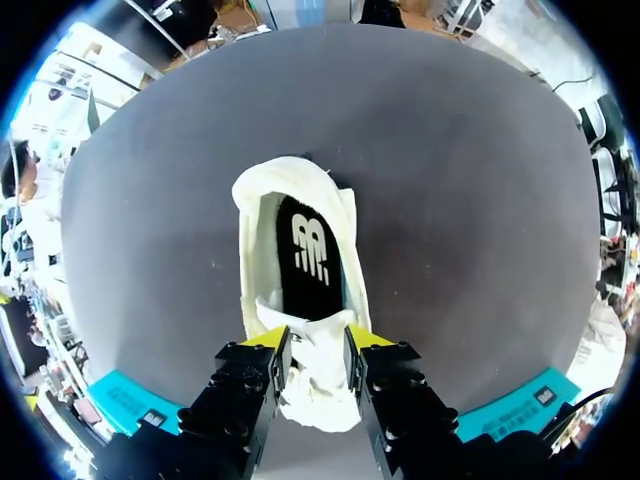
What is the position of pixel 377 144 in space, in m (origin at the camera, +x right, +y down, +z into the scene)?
(0.062, -0.106, 0.199)

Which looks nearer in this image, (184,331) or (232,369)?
(232,369)

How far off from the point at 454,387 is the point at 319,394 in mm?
227

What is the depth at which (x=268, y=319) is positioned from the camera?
12.4 centimetres

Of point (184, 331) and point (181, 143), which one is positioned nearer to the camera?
point (181, 143)

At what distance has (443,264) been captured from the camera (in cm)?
20.2

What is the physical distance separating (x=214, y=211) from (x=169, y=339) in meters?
0.22

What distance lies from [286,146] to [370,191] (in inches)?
3.98

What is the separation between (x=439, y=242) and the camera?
201 mm

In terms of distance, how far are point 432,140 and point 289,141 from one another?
16.0 cm

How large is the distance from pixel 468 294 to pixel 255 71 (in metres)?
0.39

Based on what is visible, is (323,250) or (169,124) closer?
(323,250)

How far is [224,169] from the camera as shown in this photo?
21.7cm

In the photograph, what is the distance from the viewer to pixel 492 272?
0.643 ft

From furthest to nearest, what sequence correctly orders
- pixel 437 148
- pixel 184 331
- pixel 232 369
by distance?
pixel 184 331 → pixel 437 148 → pixel 232 369

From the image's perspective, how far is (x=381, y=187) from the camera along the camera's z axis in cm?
20.3

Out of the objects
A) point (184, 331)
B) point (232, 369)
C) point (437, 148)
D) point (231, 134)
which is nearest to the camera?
point (232, 369)

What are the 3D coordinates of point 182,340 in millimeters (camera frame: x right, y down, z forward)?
(-201, 142, 244)

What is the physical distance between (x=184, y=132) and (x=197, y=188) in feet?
0.31

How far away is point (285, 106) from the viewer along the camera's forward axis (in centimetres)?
20.5

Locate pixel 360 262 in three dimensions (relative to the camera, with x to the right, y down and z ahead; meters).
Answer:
(0.043, 0.018, 0.211)

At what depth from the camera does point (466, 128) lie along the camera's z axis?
0.606 ft

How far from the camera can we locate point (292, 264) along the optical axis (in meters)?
0.18
